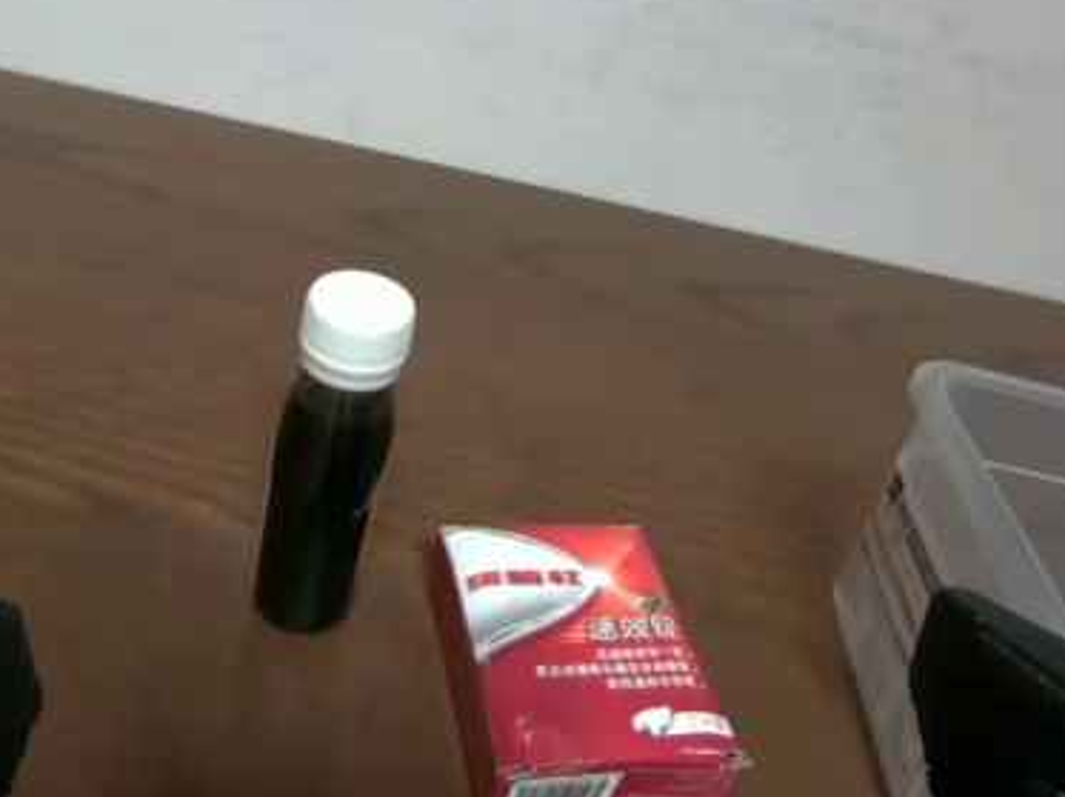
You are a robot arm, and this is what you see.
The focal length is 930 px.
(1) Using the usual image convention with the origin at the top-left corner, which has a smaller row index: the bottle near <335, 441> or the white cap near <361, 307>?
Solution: The white cap
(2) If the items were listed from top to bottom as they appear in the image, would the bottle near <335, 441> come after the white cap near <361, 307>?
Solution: Yes
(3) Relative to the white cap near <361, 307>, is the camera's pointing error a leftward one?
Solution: No
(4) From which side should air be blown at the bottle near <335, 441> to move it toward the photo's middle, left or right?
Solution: Left
